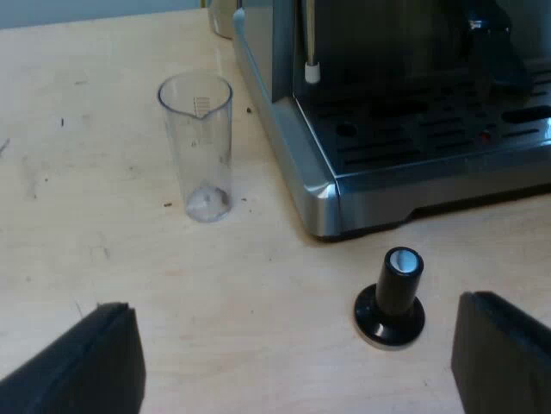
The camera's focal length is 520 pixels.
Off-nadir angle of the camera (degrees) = 44
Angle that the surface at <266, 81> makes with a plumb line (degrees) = 6
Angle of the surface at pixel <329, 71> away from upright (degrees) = 0
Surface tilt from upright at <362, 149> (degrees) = 89
